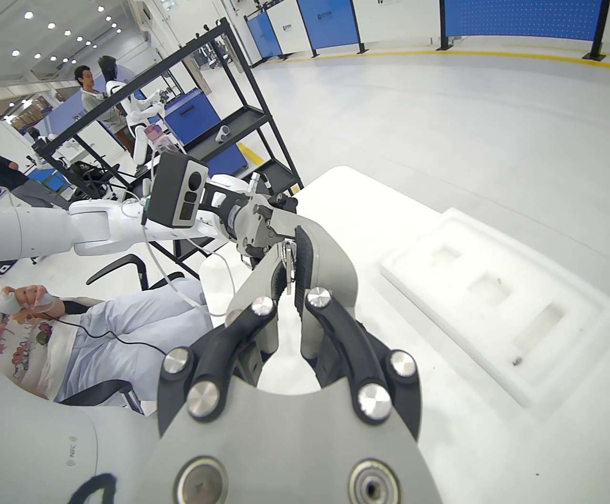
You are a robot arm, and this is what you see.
Query: Work out how far the tray at x=501, y=306 is from the camera's viewpoint. Roughly is fine.
Result: approx. 34 centimeters
Query: How far does the surface at x=169, y=357 lie from the point of view of this shot? Roughly is fine.
Result: approx. 7 centimeters
Query: Would the surface at x=486, y=283 be farther from the viewpoint than the surface at x=439, y=442? Write 1 for yes and 0 for no.
Result: 1
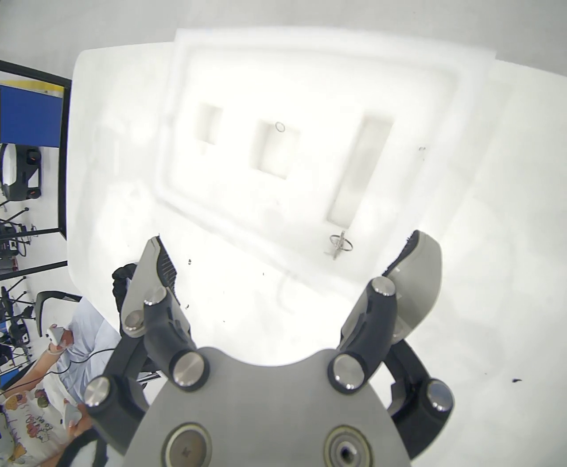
Query: Work out how far the surface at x=142, y=155 is from the camera's viewpoint. Roughly is fine.
Result: approx. 35 centimeters
Query: How far does the surface at x=303, y=164 lie from the point of view of this shot? Roughly is fine.
Result: approx. 20 centimeters
Query: Would the surface at x=52, y=138 be farther from the viewpoint than the surface at x=392, y=28? Write 1 for yes and 0 for no.
Result: 1
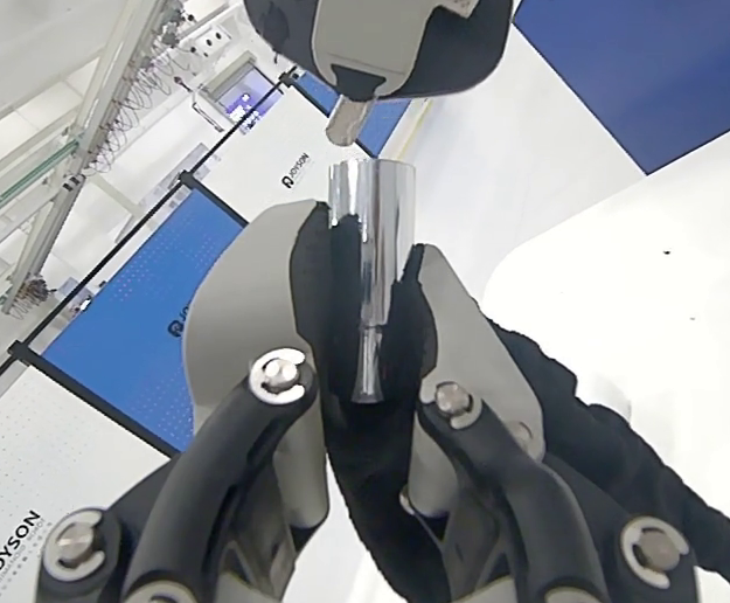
Query: Work out how far the blue panel at x=118, y=353 is from the camera's viewpoint. Roughly is fine.
Result: approx. 298 centimeters
Query: How far does the surface at x=305, y=407 lie from the point of view of this shot? Roughly is fine.
Result: approx. 9 centimeters
Query: Would the surface at x=481, y=215 be farther from the viewpoint than the surface at x=8, y=205? Write 1 for yes and 0 for no.
Result: 0
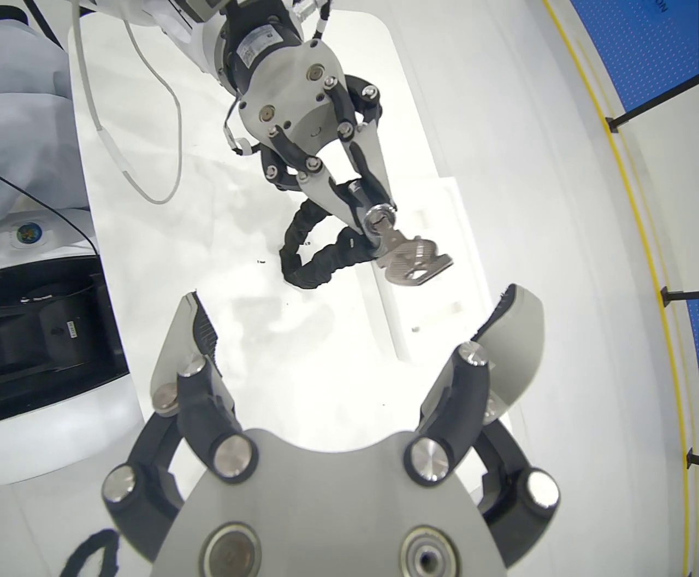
Query: Work out how far the surface at x=332, y=201 is from the camera's viewpoint. Roughly is fine.
Result: approx. 18 centimeters
Query: How far does the surface at x=597, y=321 lie from the point of view of this shot? Roughly is fine.
Result: approx. 154 centimeters
Query: Would the surface at x=482, y=371 be farther from the viewpoint than the surface at x=457, y=243? Write 1 for yes and 0 for no.
Result: 0
